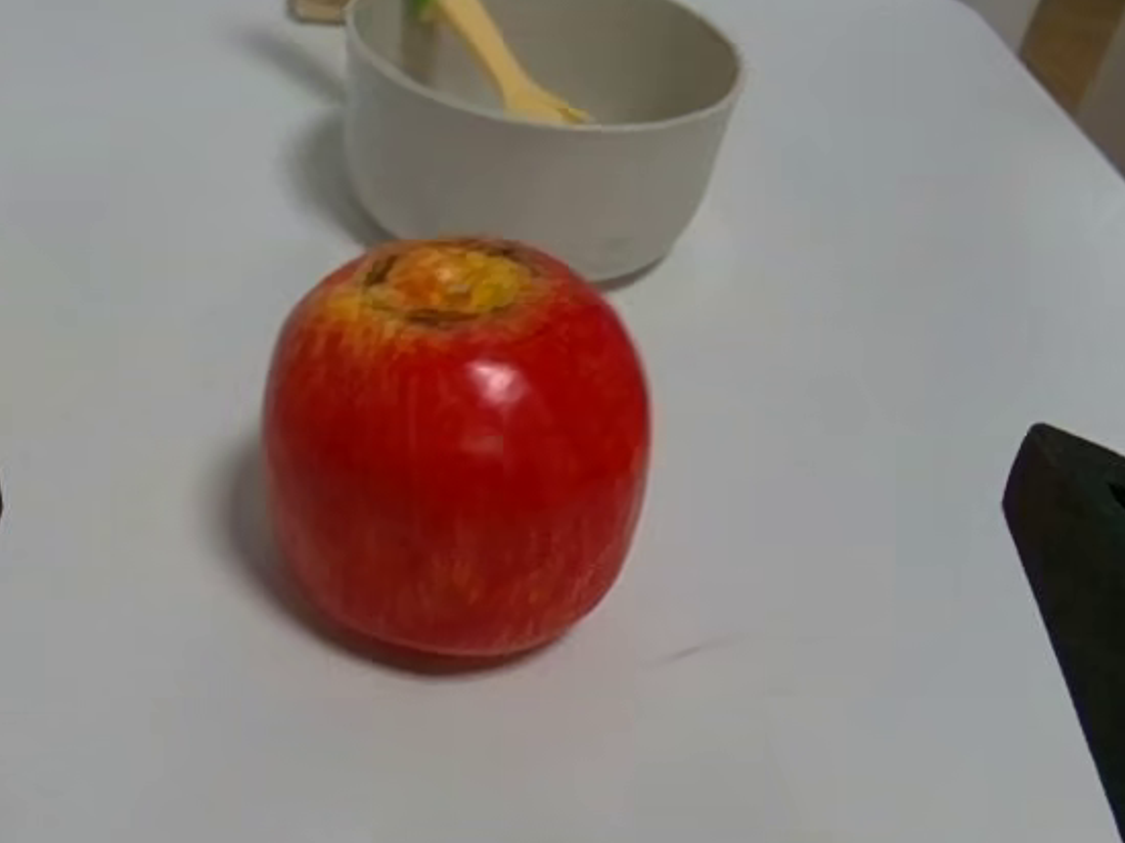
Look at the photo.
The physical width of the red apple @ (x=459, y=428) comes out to 7.2 cm.
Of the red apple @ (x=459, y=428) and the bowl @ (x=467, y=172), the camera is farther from the bowl.
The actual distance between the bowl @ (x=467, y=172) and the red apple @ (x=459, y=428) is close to 14.2 cm.
